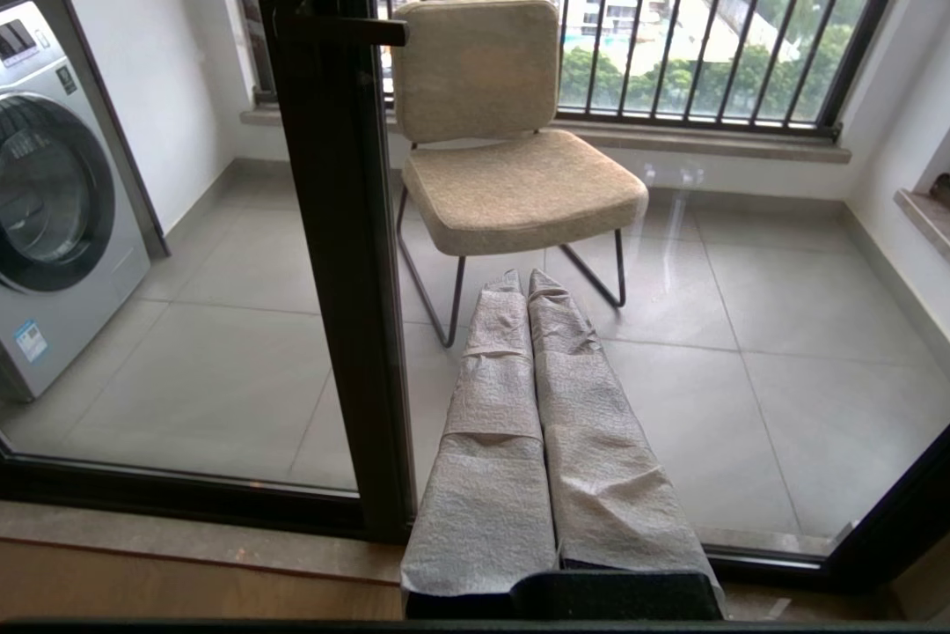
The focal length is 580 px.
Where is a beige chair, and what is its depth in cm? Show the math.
Position in the image: (511, 158)
Opposite edges: (403, 173), (626, 168)
Apparent span = √((626 - 403)² + (173 - 168)²) = 223 px
Real span ≈ 65.5 cm
Depth = focal length · real span / apparent span = 580 · 65.5 / 223 = 170.4 cm
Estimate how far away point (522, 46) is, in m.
1.735
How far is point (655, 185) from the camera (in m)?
2.245
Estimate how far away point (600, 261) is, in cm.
201.2
